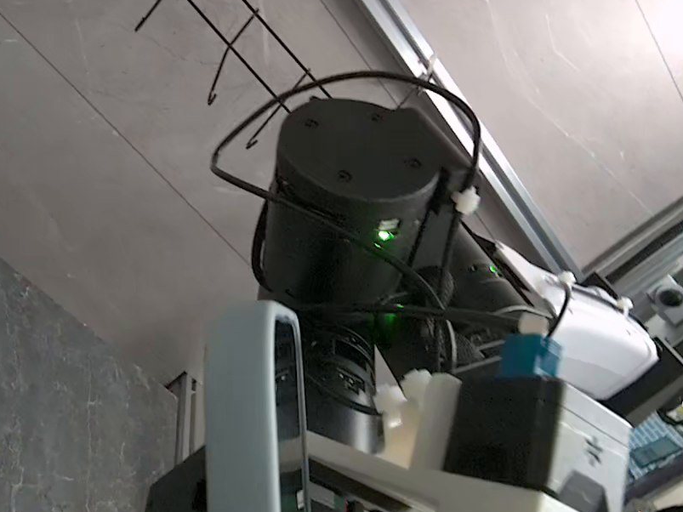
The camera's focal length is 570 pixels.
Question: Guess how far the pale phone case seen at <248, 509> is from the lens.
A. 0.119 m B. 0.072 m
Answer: B

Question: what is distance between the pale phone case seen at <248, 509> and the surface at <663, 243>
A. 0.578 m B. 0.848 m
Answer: B

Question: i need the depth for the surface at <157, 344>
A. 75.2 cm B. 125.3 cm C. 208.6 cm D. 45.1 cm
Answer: A

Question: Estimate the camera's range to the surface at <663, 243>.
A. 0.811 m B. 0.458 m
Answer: A

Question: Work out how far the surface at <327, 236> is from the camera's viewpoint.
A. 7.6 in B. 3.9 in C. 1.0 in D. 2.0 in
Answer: A

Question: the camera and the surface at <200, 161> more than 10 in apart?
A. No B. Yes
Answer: B

